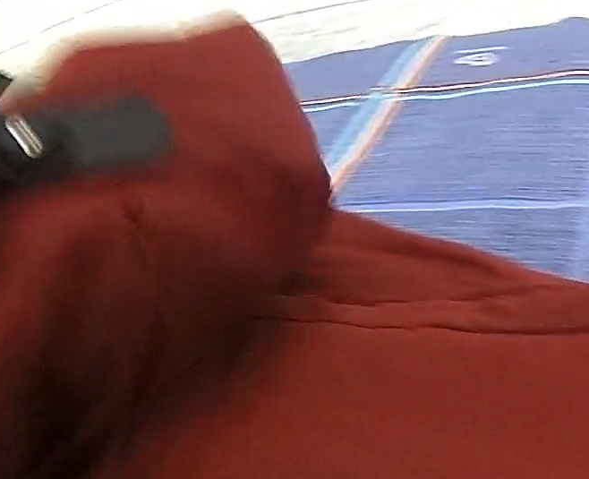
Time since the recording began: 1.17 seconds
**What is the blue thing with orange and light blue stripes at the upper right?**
It looks like a piece of striped cloth.

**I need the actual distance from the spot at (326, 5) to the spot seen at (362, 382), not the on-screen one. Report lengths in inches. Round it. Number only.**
21

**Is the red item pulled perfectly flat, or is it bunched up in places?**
It is bunched up and raised on the left side.

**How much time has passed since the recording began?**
1.17 seconds

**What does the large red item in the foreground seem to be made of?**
It seems to be made of soft fabric.

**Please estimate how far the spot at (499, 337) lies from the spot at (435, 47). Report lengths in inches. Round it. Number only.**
17

